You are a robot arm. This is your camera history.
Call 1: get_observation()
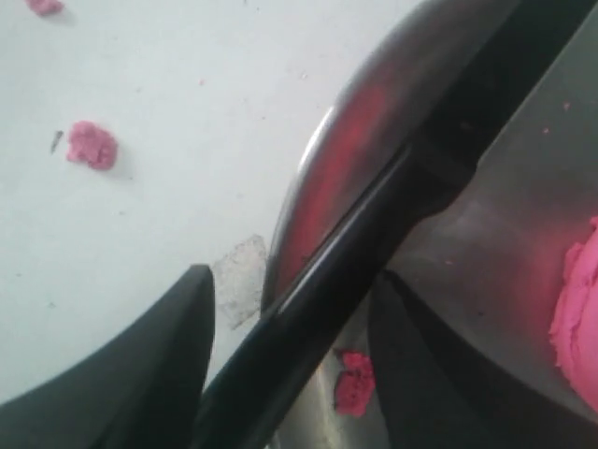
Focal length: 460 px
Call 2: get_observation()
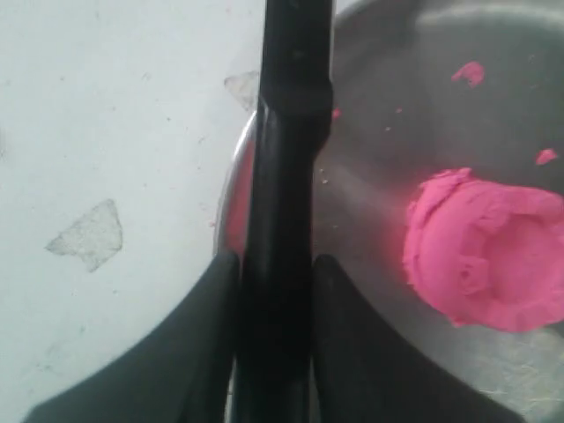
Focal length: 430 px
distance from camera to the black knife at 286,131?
10.9 centimetres.
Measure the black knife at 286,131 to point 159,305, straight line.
12.7 centimetres.
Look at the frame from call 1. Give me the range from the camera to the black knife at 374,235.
11.7 centimetres.
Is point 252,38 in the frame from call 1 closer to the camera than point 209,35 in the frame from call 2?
Yes.
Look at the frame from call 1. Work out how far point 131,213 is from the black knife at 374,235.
8.8 centimetres.
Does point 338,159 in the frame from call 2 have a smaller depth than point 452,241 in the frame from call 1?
No.
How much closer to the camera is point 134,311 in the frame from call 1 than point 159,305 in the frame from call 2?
4.2 centimetres.
